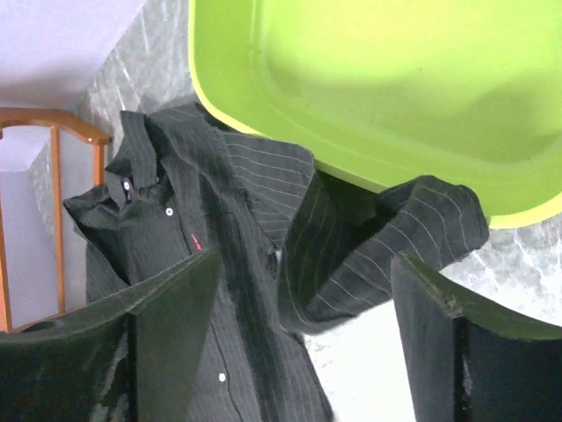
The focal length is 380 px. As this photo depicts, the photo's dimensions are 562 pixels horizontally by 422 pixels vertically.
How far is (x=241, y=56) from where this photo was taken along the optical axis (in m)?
0.396

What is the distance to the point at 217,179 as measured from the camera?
1.571 feet

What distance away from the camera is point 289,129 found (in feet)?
1.181

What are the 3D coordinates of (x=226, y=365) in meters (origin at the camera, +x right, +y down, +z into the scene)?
(-0.079, 0.225, 0.566)

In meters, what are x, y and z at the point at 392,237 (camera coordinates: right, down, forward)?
(0.063, 0.015, 0.210)

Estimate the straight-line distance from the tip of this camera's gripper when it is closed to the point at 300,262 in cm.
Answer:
9.9

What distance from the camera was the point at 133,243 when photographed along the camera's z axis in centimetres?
67.2

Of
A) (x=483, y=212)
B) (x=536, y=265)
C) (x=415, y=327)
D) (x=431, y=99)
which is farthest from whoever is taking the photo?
(x=431, y=99)

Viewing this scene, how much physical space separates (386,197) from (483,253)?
11.5cm

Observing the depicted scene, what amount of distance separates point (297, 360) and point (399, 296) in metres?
0.365

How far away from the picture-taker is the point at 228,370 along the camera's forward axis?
0.564 meters

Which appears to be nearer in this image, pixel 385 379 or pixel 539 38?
pixel 539 38

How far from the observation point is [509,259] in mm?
285

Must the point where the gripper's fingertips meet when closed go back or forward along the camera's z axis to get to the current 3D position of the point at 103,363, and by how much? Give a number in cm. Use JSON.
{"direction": "back", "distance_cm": 7.5}

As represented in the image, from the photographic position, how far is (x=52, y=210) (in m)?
0.916

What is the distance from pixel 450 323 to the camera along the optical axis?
0.261ft

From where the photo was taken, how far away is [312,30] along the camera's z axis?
367mm

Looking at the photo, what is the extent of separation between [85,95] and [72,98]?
41 millimetres

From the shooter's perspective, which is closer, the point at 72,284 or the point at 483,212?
the point at 483,212

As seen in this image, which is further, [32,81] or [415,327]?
[32,81]

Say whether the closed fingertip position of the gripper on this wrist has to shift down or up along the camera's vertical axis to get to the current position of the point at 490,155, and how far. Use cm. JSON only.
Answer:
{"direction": "up", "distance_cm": 6.2}

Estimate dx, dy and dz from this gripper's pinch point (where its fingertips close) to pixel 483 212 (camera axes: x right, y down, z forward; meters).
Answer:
(0.107, -0.017, 0.059)

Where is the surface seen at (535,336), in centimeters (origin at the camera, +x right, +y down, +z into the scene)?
(4.2, 2.1, 5.9)

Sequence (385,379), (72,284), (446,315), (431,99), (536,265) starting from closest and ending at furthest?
(446,315) → (536,265) → (431,99) → (385,379) → (72,284)

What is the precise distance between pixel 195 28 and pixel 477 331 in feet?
1.207

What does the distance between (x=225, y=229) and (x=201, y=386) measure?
29.5cm

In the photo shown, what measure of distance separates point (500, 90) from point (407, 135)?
0.082 meters
